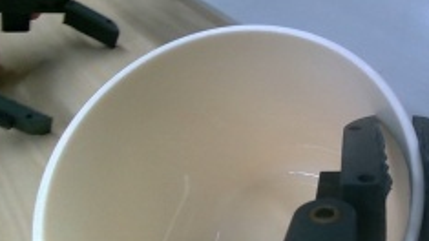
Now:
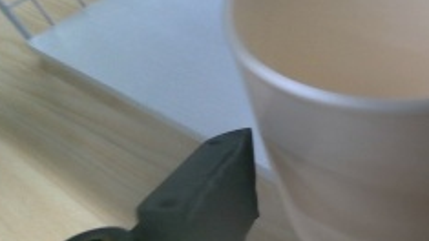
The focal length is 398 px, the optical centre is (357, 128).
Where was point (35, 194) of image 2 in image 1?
hidden
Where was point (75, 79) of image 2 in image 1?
[192, 4]
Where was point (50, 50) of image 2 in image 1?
out of view
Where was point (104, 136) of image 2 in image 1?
hidden
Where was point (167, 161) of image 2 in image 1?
hidden
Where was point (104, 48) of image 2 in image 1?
out of view
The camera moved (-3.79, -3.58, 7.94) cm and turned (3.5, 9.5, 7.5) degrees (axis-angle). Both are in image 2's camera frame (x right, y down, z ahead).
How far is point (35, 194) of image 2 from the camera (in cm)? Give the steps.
Match in image 1: hidden, so can't triangulate
Depth by eye ≈ 19.3 cm
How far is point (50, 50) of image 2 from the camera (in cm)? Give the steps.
Match in image 1: out of view, so can't triangulate
Depth by eye ≈ 24.6 cm
